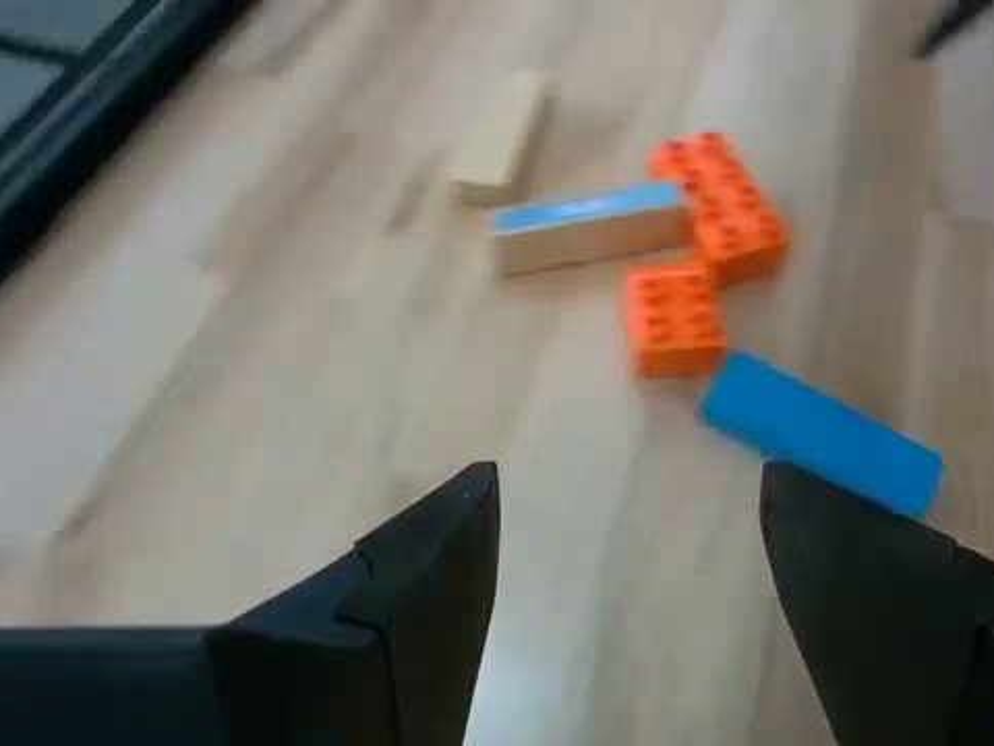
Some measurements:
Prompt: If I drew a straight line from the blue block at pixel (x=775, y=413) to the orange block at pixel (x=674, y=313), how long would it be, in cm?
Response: 4.8cm

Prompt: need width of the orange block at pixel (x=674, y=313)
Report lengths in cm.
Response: 3.2cm

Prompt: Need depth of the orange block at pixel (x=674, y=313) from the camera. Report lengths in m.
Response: 0.236m

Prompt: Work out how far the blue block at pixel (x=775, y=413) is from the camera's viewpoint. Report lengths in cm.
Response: 22.1cm

